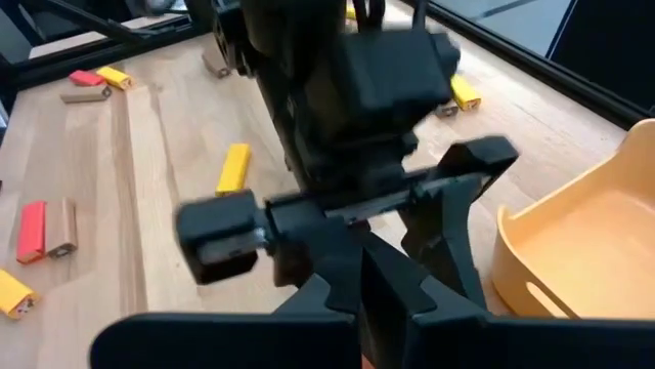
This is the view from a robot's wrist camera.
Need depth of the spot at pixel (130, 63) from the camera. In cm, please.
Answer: 60.2 centimeters
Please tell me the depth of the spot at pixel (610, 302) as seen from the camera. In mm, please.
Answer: 254 millimeters
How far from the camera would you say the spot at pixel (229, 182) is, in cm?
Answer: 36.5 centimeters
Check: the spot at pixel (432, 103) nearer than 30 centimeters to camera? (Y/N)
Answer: Y
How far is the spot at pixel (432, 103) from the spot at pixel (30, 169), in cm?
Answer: 54.1 centimeters
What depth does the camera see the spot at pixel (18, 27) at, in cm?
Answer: 200.4 centimeters
